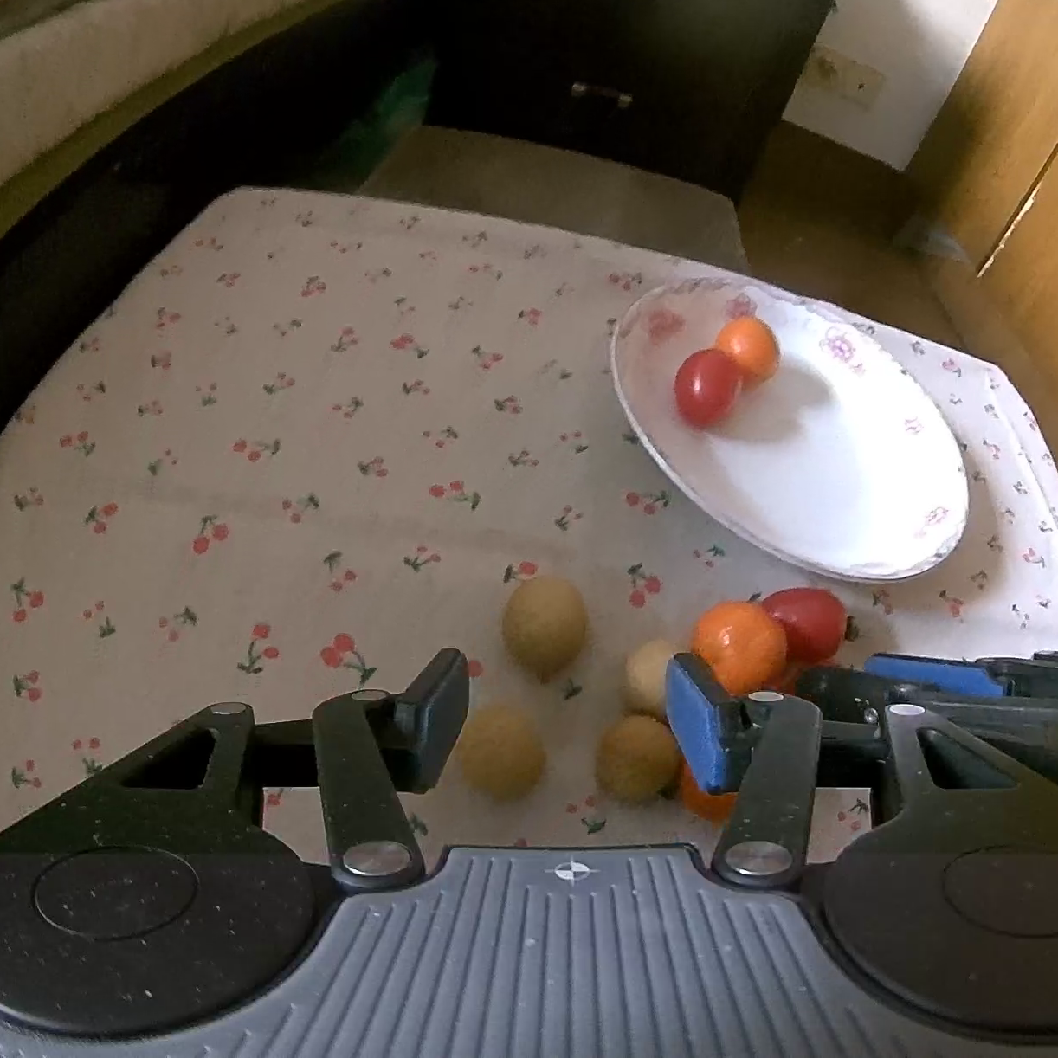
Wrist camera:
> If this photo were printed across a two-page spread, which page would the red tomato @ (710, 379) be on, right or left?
Right
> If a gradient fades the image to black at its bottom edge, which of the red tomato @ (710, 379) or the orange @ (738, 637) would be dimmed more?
The orange
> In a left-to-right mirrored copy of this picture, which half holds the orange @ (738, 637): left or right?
Left
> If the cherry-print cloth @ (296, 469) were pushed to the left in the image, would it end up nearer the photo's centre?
No
